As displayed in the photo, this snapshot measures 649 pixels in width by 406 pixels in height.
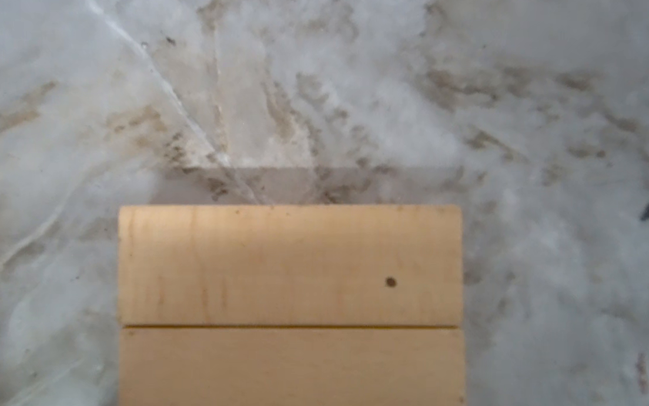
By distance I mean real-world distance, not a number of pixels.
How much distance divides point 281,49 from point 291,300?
0.06 metres

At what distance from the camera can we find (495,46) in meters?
0.11

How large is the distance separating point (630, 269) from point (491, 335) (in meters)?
0.04

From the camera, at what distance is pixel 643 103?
0.373 feet

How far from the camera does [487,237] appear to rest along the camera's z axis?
10.5cm

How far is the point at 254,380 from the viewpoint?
8.1cm

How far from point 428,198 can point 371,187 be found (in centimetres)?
1.5

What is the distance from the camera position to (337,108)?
0.344 feet

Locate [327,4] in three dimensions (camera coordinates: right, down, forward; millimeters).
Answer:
(0, -47, 108)

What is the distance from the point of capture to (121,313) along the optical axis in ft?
0.26

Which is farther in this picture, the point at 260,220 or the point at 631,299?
the point at 631,299

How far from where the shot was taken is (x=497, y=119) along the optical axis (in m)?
0.11

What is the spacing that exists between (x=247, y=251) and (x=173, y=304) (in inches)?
0.76

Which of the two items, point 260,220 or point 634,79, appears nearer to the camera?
point 260,220

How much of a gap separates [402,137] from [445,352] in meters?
0.05

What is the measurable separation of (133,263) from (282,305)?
3.3 cm

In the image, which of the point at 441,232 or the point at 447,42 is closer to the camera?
the point at 441,232

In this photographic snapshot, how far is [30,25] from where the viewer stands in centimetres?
9.9

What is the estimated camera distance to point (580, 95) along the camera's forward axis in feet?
0.37

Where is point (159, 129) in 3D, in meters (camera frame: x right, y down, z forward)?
(-0.043, -0.017, 0.099)

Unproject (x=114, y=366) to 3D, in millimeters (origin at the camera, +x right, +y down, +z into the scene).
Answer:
(-53, 39, 91)
